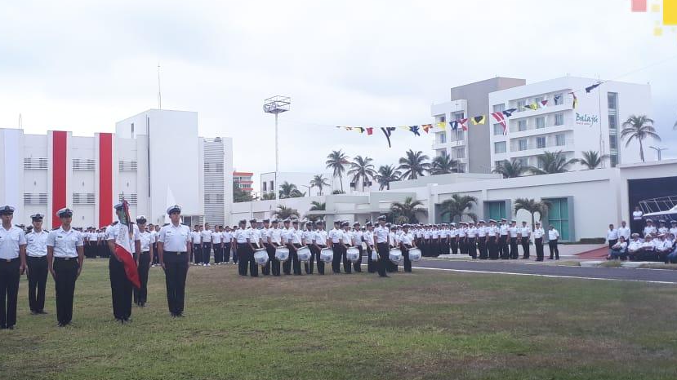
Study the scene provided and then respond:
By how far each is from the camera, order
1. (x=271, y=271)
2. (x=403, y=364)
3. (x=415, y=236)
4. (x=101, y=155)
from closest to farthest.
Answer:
(x=403, y=364), (x=271, y=271), (x=415, y=236), (x=101, y=155)

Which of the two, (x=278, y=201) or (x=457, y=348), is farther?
(x=278, y=201)

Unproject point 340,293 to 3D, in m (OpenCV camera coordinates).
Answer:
(0.05, 2.29, 16.88)

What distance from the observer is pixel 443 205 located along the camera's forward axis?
5589 cm

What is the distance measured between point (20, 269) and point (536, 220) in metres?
42.9

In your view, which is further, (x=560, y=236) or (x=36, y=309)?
(x=560, y=236)

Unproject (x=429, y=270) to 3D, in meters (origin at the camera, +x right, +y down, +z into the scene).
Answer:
(3.11, 2.74, 25.99)

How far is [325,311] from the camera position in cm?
1333

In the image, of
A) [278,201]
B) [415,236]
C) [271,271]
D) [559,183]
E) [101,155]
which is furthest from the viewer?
[278,201]

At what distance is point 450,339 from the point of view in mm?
9898

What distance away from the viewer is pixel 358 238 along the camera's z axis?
24.0 meters

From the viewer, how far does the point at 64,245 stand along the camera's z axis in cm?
1229

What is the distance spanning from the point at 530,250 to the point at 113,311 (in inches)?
1269

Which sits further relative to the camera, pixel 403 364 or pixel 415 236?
pixel 415 236

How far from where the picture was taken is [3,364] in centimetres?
889

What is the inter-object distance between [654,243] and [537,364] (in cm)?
2155

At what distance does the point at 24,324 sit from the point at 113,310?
63.4 inches

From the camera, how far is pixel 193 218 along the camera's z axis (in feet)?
213

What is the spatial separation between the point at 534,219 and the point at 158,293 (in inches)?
1438

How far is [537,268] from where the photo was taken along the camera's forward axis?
84.4ft

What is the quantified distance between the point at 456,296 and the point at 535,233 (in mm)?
18368

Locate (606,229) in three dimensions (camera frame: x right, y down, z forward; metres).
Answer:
(15.97, 2.35, 45.65)

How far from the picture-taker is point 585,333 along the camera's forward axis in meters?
10.3
